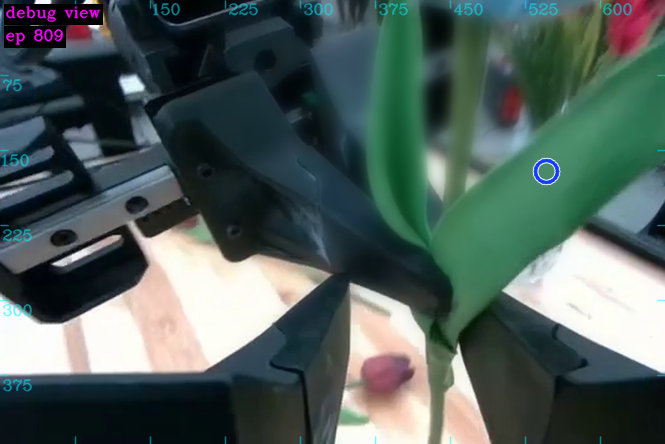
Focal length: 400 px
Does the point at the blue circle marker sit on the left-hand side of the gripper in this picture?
nope

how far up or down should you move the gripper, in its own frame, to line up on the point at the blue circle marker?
Estimate: 39 mm up.

